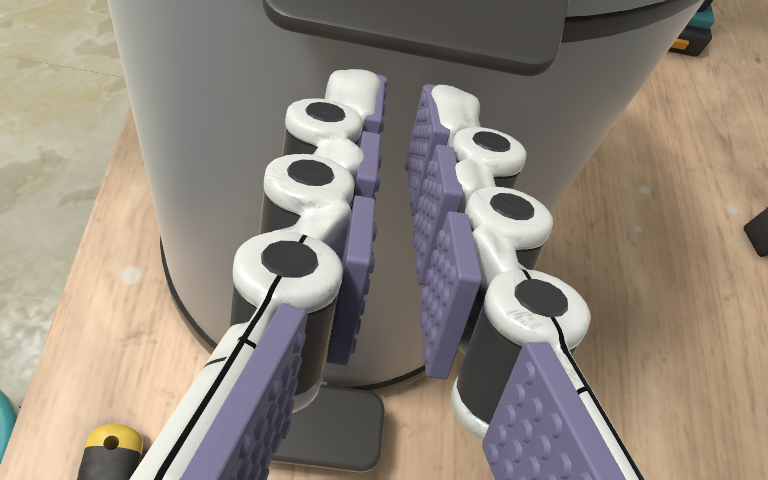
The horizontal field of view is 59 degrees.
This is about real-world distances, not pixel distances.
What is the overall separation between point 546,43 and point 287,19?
0.061 m

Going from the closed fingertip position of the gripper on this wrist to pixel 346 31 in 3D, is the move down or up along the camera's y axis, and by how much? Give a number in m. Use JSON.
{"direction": "up", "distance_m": 0.029}

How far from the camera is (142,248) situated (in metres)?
0.504

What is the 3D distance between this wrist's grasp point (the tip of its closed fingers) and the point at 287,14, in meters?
0.041

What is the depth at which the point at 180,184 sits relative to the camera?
0.304 m

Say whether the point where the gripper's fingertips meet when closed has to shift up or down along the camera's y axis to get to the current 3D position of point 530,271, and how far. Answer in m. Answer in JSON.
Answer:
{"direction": "down", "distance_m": 0.022}

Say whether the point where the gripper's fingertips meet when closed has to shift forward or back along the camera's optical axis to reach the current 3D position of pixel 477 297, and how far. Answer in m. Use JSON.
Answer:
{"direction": "back", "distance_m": 0.038}

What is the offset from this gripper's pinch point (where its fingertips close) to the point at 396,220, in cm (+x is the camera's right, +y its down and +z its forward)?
(0.2, 1.0, 11.7)

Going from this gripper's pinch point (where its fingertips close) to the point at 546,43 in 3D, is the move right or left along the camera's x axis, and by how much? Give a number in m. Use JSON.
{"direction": "right", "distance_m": 0.036}

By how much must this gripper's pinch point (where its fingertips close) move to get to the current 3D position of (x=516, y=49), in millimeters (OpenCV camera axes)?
(28, -26, 10)

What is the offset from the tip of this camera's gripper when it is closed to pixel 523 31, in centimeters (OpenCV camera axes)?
(3.0, -3.2, 1.3)

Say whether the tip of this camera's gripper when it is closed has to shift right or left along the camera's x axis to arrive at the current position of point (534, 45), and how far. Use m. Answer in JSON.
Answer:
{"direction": "right", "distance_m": 0.032}

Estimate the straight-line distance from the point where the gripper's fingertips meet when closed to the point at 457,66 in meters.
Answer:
0.057

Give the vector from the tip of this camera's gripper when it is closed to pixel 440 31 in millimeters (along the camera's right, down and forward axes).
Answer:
(10, -30, 8)

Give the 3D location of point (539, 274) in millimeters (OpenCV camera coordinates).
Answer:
(23, 5, 101)

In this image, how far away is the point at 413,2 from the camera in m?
0.160

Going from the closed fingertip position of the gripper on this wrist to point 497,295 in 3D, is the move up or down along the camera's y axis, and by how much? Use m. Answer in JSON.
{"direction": "down", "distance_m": 0.026}

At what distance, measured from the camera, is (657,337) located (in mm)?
542
